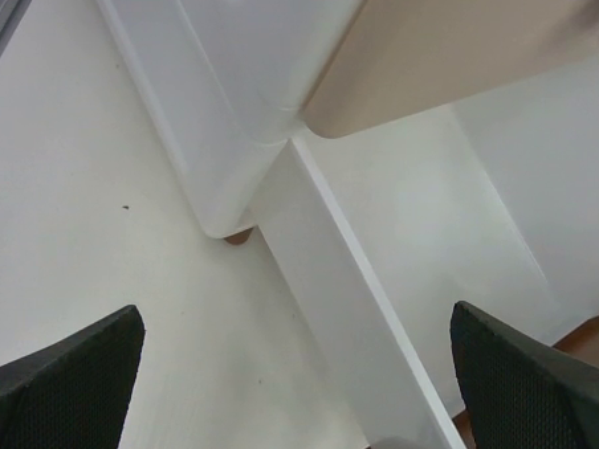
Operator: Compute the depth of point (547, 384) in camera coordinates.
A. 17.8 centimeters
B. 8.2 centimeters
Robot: B. 8.2 centimeters
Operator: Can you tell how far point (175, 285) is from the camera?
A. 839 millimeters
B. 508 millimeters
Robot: B. 508 millimeters
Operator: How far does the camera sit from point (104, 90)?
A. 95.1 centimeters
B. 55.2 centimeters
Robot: B. 55.2 centimeters
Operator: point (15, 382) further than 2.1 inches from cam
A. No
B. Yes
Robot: B. Yes
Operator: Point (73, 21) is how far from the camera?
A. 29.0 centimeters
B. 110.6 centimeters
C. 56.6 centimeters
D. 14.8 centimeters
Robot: C. 56.6 centimeters
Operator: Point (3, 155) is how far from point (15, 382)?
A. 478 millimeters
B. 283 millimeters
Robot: A. 478 millimeters
